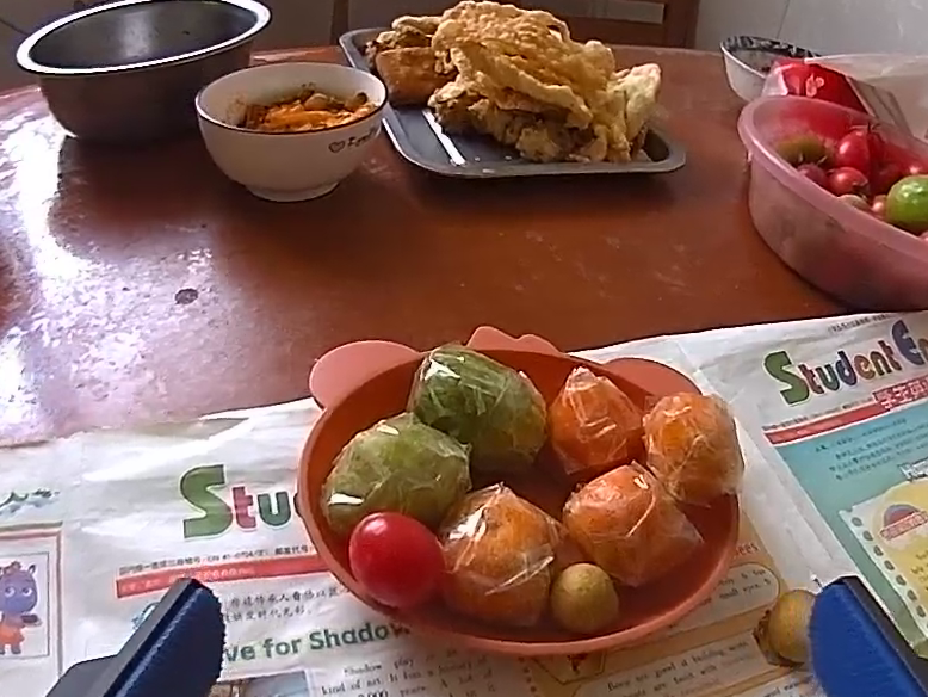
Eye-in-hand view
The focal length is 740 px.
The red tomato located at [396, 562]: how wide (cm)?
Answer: roughly 3 centimetres
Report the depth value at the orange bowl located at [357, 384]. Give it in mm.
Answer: roughly 277 millimetres
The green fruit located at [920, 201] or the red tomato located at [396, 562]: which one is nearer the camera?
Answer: the red tomato
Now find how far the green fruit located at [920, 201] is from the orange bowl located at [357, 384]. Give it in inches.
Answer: roughly 14 inches
